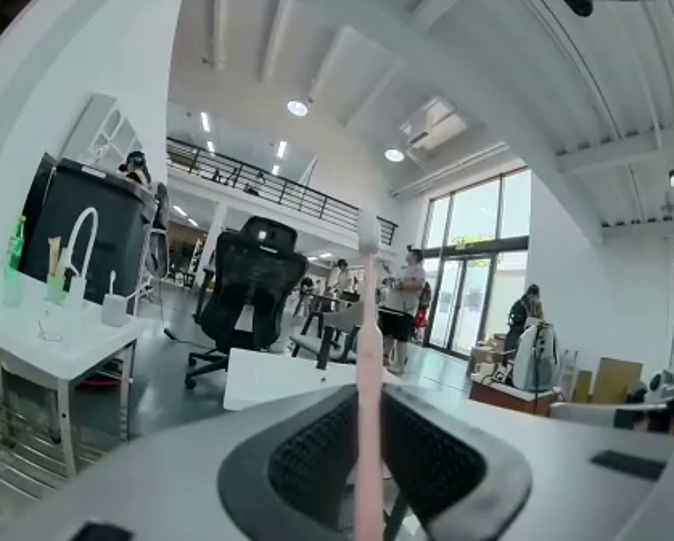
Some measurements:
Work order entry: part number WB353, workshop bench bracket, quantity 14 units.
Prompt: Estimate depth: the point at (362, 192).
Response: Roughly 24.4 feet

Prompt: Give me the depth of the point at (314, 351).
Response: Roughly 4.6 feet

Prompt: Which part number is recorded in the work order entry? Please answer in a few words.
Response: Part number WB353

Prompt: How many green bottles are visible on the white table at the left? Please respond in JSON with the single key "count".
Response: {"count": 1}

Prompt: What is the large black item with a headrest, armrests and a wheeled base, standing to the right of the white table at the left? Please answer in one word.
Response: Chair

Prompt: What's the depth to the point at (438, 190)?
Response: Roughly 20.4 feet

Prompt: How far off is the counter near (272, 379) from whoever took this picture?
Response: Roughly 2.4 feet

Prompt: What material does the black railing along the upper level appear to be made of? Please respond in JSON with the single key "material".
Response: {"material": "metal"}

